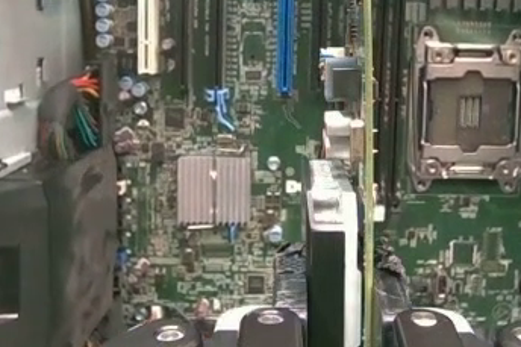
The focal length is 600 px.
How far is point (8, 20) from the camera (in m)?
0.268
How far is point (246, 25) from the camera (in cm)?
36.3
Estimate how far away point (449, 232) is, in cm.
38.1
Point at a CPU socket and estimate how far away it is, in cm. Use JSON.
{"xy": [468, 91], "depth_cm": 36.9}
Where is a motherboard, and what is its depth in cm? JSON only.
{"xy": [233, 38], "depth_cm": 36.4}
